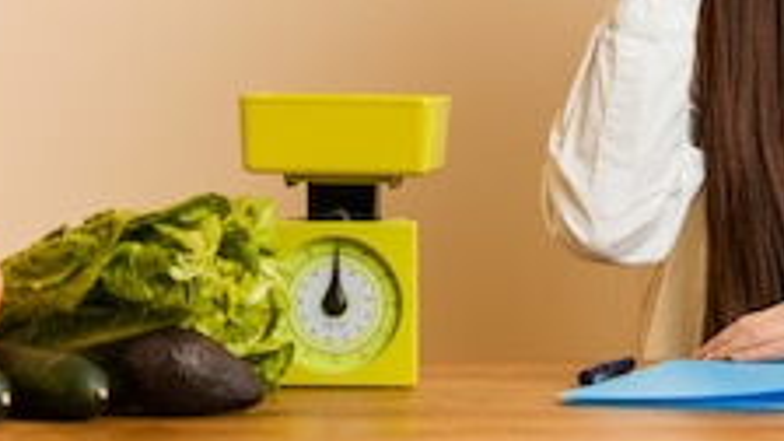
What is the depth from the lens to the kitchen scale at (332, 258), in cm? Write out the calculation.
Opposite edges: (342, 92), (345, 388)
Actual span parallel to the image plane ≈ 25.6 cm
Span in the image = √((345 - 342)² + (388 - 92)²) = 296 px
Focal length ≈ 2800 px
Distance from the camera = focal length · actual span / span in the image = 2800 · 25.6 / 296 = 242.2 cm
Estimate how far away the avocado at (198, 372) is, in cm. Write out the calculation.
Opposite edges: (112, 379), (266, 380)
Actual span parallel to the image plane ≈ 11.8 cm
Span in the image = √((266 - 112)² + (380 - 379)²) = 154 px
Distance from the camera = focal length · actual span / span in the image = 2800 · 11.8 / 154 = 214.5 cm
